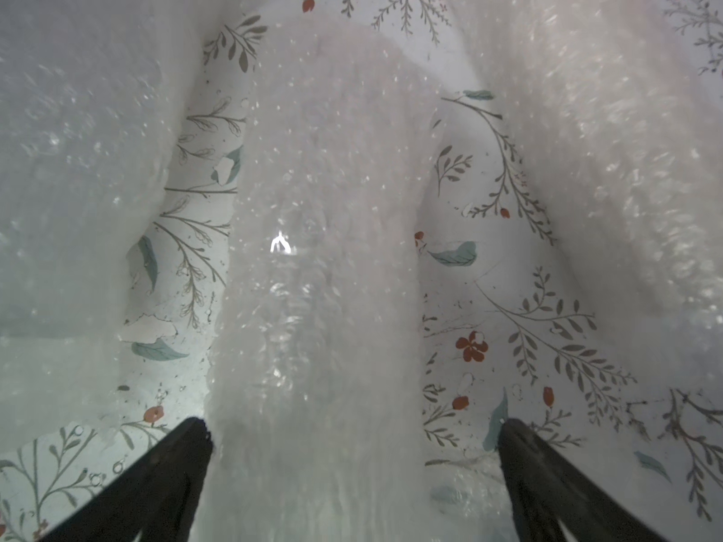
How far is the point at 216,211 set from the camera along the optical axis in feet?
0.592

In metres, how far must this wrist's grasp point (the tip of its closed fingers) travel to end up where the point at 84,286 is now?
0.128

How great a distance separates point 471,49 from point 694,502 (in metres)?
0.275

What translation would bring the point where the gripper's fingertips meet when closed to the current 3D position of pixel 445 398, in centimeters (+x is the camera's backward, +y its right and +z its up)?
(-7.7, 4.9, -1.7)

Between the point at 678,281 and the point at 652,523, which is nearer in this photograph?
the point at 678,281

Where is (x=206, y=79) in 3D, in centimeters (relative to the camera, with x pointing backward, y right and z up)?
(-19.0, -10.0, 11.5)

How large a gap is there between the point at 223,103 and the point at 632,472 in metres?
0.311

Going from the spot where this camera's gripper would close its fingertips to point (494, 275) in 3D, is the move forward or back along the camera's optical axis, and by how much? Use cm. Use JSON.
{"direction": "forward", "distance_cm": 8.6}

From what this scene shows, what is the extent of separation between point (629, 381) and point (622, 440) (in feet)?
0.099

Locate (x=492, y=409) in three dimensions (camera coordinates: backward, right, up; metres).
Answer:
(-0.173, 0.073, -0.072)

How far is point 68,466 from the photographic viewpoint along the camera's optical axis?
16.1 cm

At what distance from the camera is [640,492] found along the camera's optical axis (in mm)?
170

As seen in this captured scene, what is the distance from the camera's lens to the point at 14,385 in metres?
0.108

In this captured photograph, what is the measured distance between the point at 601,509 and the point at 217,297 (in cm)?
17.6

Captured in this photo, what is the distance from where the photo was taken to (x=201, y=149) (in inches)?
7.27

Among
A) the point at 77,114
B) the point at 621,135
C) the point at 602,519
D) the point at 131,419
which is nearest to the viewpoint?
the point at 602,519

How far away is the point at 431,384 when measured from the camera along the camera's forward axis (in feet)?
0.569

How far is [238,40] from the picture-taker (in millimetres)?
194

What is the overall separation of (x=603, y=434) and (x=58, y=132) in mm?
286

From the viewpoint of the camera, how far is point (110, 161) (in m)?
0.122

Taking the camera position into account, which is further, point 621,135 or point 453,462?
point 453,462

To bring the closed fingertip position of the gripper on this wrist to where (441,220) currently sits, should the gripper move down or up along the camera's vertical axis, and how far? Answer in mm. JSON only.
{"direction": "up", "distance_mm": 78}

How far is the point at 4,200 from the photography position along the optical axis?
99mm

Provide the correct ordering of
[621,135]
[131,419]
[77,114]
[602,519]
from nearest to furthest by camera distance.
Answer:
[602,519] < [77,114] < [621,135] < [131,419]

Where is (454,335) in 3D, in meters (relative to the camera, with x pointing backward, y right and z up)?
(-0.177, 0.054, -0.035)
